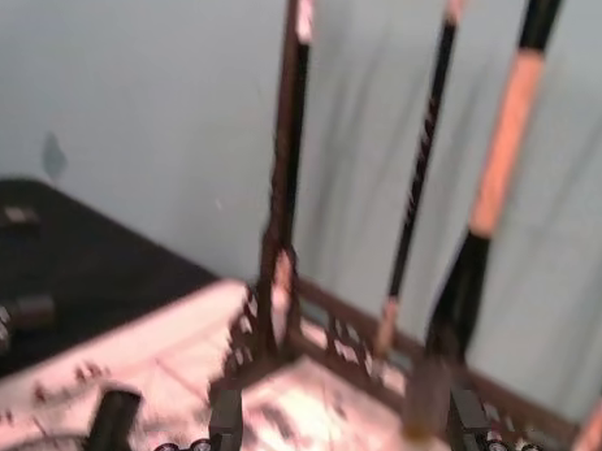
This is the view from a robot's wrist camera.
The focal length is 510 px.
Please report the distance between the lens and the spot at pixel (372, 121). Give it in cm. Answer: Close to 42.7 centimetres.
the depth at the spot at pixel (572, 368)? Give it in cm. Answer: 37.4 centimetres, roughly.
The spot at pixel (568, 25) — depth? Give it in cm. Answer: It's roughly 31.8 centimetres from the lens.
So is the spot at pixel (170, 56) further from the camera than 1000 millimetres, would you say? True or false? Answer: false
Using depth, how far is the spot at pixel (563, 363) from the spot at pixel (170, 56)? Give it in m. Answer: Roughly 0.479 metres.
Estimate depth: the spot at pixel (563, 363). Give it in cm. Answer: Around 37.7 centimetres.
